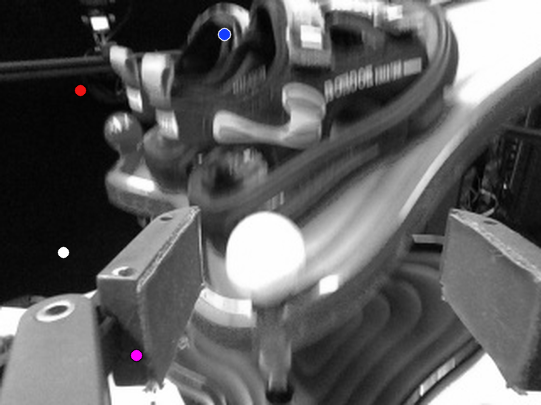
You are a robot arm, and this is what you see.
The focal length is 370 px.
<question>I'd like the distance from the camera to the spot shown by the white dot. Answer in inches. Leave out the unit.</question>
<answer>47.4</answer>
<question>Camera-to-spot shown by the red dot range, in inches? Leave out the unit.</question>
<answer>42.1</answer>
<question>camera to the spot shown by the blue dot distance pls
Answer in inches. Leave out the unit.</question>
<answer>9.2</answer>
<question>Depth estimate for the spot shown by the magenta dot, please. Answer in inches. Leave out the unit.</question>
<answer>2.8</answer>
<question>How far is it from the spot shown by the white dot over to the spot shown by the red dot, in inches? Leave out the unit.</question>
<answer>20.3</answer>
